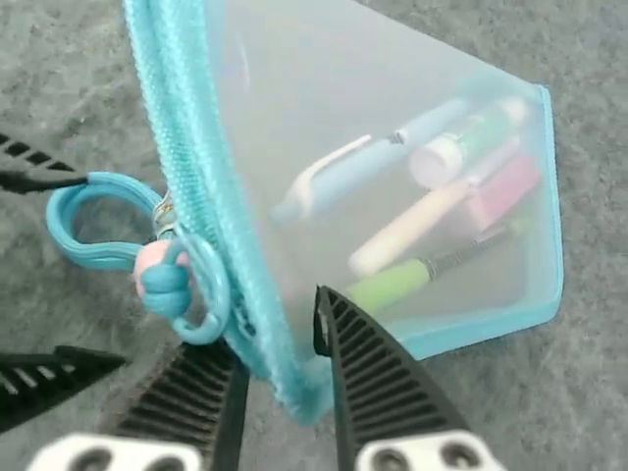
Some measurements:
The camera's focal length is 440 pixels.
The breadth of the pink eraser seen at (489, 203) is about 19 mm.
